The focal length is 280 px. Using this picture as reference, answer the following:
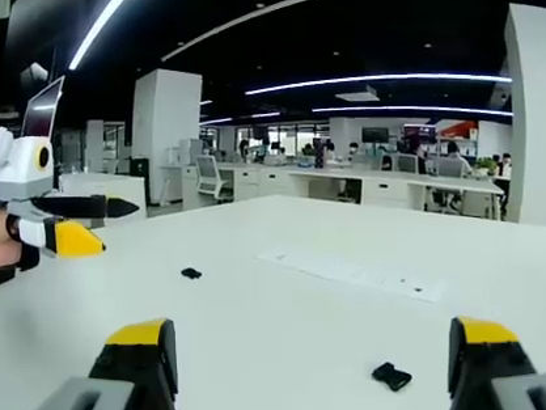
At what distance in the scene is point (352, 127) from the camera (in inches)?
196.67

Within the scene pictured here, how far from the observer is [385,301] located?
0.304 metres

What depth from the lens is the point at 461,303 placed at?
27.2cm

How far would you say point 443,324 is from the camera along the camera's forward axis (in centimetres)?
23.9

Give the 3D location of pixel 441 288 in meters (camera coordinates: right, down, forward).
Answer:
(0.228, 0.117, 0.316)

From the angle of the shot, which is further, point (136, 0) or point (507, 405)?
point (136, 0)

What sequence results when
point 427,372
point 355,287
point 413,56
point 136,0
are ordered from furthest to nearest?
point 413,56 > point 136,0 > point 355,287 > point 427,372

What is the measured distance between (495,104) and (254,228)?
5644 millimetres

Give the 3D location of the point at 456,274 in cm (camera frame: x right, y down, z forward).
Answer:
(28.1, 11.0, 35.3)

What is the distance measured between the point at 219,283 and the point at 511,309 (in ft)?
1.295

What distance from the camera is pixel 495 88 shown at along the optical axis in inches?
135.78

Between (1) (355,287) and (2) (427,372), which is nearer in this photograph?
(2) (427,372)

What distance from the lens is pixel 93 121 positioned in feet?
16.118

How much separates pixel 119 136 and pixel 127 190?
410.5cm

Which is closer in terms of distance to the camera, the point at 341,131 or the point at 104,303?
the point at 104,303

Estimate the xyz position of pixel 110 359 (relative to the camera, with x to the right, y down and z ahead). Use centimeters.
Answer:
(-5.8, 5.2, 7.2)

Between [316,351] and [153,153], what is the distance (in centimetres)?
493.6

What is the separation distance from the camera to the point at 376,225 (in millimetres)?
672

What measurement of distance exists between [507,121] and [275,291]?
19.329 feet

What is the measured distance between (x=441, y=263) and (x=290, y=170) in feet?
8.688

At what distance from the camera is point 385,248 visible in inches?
19.59

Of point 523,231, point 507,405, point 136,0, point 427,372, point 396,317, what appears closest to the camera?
point 507,405

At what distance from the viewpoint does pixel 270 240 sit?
0.570 meters
